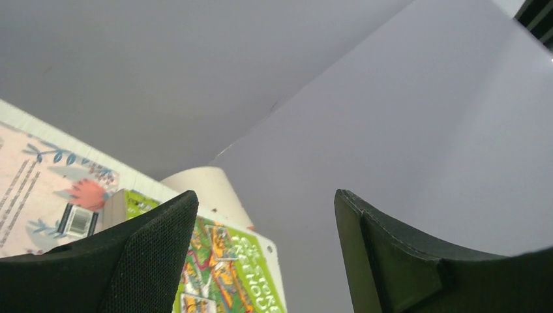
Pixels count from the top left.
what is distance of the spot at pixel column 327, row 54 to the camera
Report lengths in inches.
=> 28.1 inches
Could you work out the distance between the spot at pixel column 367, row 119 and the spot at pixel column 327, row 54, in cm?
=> 19.2 centimetres
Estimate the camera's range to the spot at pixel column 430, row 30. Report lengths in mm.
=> 654 millimetres
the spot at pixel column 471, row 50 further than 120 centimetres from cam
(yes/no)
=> no
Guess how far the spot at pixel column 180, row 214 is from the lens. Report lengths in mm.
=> 121 millimetres
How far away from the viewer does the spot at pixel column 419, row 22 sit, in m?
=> 0.665 metres
